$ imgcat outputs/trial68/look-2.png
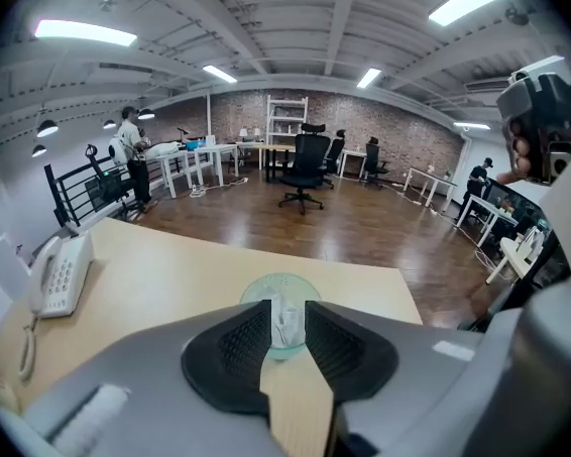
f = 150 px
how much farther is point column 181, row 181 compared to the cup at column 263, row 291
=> 3.02 meters.
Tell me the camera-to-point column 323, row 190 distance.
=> 2.98 meters.
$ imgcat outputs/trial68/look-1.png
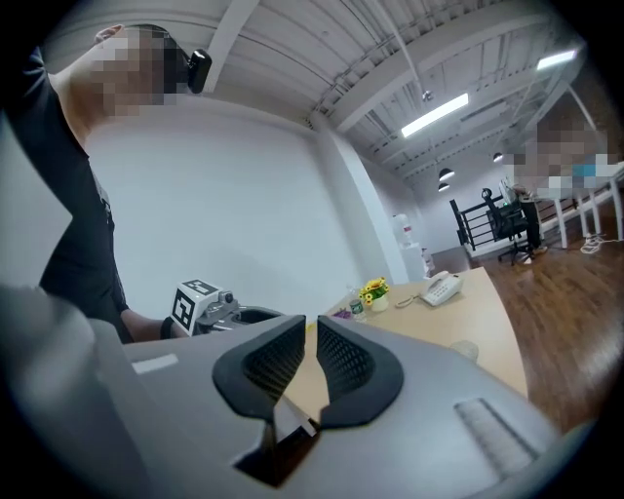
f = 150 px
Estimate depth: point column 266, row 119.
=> 1.16 meters.
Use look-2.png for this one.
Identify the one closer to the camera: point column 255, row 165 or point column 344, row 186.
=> Point column 344, row 186.
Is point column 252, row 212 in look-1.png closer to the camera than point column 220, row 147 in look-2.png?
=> Yep.
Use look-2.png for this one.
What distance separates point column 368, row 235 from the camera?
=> 1.76 meters.
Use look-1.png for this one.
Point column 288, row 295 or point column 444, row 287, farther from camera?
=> Point column 288, row 295.
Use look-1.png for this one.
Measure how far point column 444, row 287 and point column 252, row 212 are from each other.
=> 1.17 meters.
